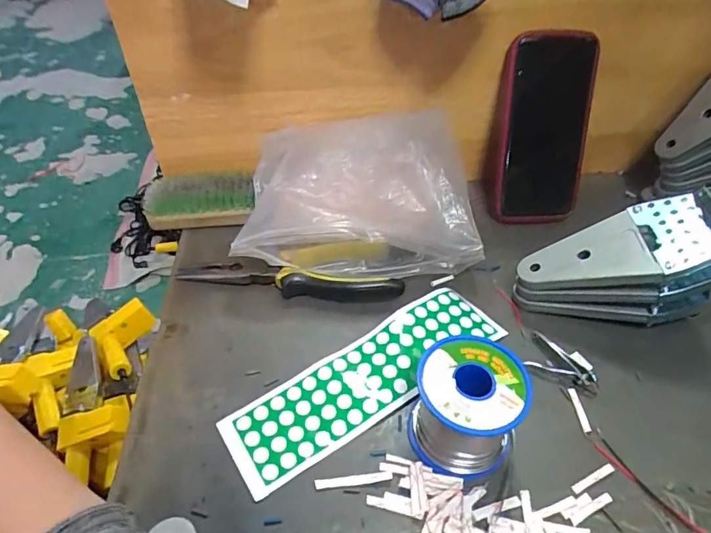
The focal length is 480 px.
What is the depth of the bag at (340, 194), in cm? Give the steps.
Edge pixels: (228, 253), (475, 222)
Real size ≈ 22.4 cm
Size in the image = √((475 - 228)² + (253 - 222)²) = 249 px
Depth = focal length × real size / size in the image = 480 × 22.4 / 249 = 43.2 cm
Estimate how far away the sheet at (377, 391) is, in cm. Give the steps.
Edge pixels: (235, 466), (475, 306)
Real size ≈ 20.9 cm
Size in the image = √((475 - 235)² + (466 - 306)²) = 288 px
Depth = focal length × real size / size in the image = 480 × 20.9 / 288 = 34.8 cm
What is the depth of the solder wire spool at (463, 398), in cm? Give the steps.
Edge pixels: (470, 335), (470, 477)
Real size ≈ 8.9 cm
Size in the image = 477 - 335 = 142 px
Depth = focal length × real size / size in the image = 480 × 8.9 / 142 = 30.1 cm
